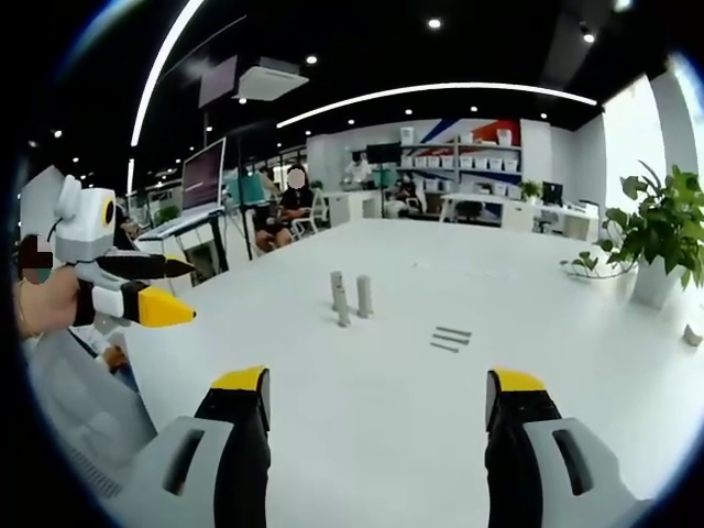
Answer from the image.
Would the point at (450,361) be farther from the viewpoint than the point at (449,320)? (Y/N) N.
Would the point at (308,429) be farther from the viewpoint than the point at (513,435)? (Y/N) Y.
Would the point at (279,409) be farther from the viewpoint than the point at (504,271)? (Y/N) N.
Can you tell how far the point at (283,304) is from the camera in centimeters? ~41.3cm.
